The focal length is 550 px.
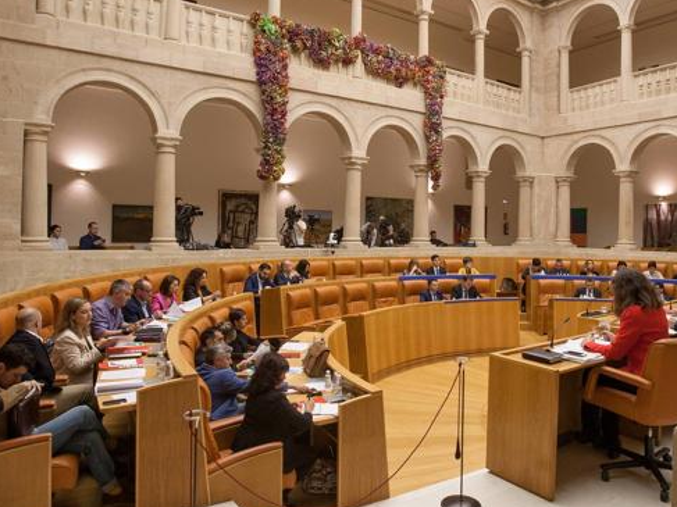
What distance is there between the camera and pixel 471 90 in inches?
665

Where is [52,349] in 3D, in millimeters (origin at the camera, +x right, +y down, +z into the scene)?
(-2600, 873, 5132)

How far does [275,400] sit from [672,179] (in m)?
19.7

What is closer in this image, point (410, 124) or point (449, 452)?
point (449, 452)

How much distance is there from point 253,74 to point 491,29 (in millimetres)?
11953

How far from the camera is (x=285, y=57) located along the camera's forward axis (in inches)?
505

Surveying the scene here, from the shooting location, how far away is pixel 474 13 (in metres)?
16.9

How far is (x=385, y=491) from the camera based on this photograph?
4.15 meters

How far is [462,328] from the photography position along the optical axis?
30.0 feet

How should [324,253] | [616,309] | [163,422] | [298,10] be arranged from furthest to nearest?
1. [298,10]
2. [324,253]
3. [616,309]
4. [163,422]

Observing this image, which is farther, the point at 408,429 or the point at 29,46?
the point at 29,46

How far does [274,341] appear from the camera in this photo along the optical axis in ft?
27.1

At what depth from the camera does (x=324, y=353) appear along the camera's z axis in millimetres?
4821

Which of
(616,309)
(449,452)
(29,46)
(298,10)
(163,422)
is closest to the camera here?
(163,422)

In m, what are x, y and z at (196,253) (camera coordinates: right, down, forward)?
(-3.03, 0.00, 11.98)

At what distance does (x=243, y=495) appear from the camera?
363cm

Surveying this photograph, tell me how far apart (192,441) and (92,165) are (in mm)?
12853

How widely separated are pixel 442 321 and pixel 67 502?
6160mm

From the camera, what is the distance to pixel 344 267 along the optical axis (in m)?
13.2

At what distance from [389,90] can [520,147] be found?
5593 millimetres

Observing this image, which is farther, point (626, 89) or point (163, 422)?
point (626, 89)

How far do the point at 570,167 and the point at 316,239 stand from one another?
28.7 feet

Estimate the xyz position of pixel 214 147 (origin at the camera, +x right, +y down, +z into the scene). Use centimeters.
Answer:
(-358, -307, 1626)
